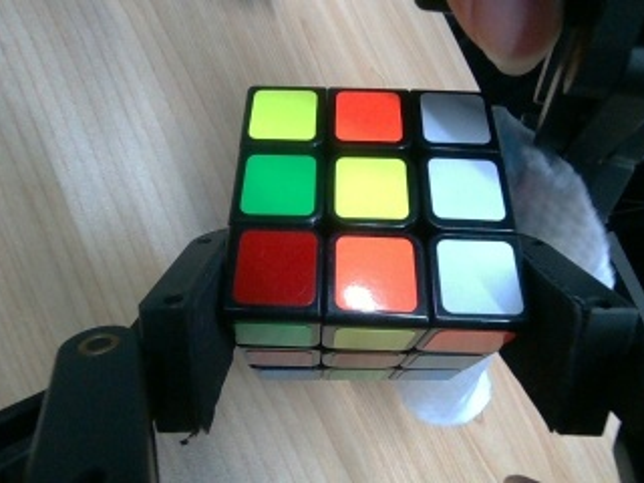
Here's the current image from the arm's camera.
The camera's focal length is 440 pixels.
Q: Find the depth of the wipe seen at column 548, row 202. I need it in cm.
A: About 10.5 centimeters.
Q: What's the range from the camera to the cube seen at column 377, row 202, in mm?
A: I'd estimate 77 millimeters.
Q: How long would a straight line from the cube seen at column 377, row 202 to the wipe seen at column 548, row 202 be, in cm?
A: 5.3 centimeters
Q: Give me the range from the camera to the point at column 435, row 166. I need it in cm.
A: Close to 8.0 centimeters.
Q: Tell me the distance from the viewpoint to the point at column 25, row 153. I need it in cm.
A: 13.2 centimeters from the camera.
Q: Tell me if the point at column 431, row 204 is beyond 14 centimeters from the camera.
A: No.
